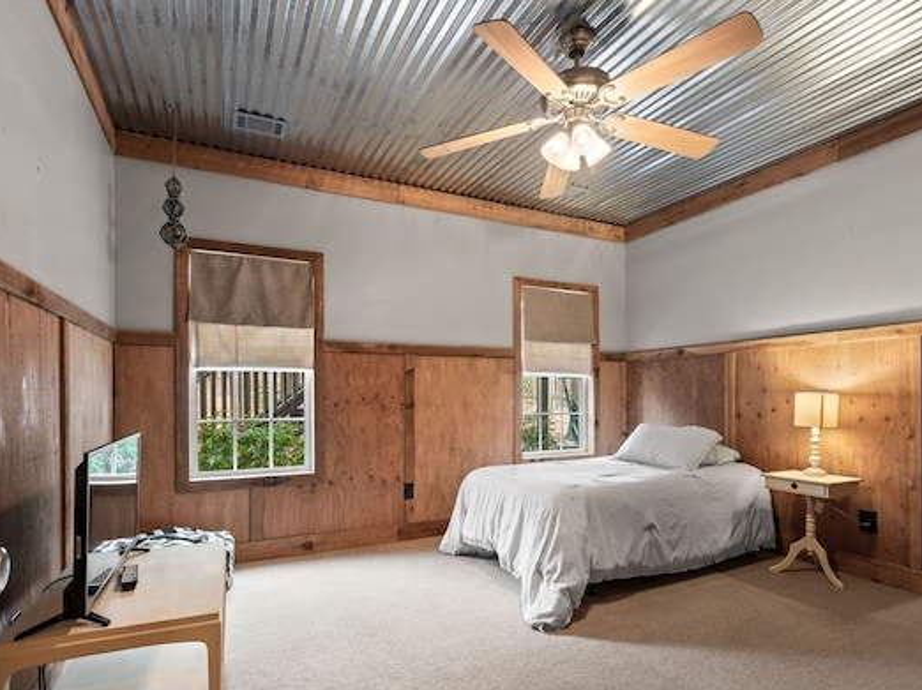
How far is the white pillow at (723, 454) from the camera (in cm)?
408.2
